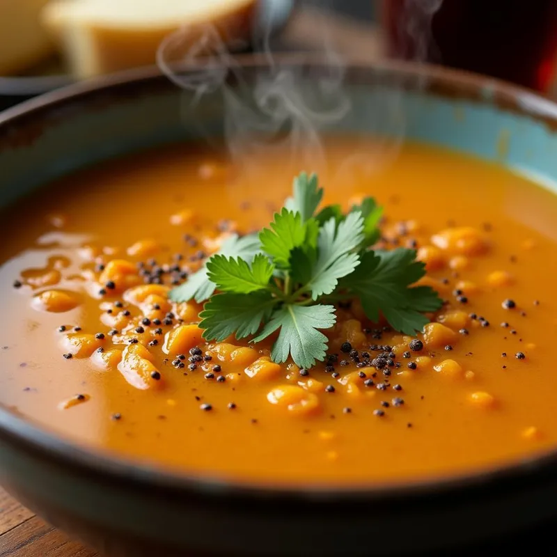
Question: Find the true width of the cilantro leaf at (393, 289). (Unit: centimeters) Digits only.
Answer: 2.4

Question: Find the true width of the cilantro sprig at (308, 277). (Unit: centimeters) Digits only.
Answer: 6.8

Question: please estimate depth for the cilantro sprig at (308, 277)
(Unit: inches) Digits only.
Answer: 13.4

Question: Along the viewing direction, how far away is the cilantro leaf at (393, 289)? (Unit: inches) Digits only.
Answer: 13.5

